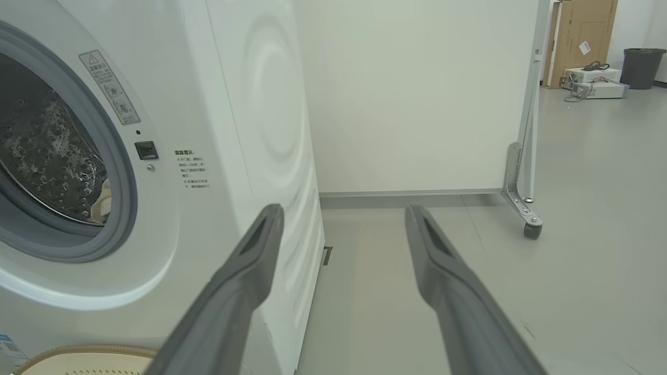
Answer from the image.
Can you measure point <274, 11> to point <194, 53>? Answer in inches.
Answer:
That's roughly 11.8 inches.
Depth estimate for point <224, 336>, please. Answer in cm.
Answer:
Roughly 6.4 centimetres.
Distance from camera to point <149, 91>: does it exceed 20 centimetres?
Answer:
yep
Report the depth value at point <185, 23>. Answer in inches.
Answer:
Its depth is about 11.3 inches.
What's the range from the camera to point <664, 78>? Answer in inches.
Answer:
103.9 inches, roughly.
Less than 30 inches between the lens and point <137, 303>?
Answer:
yep
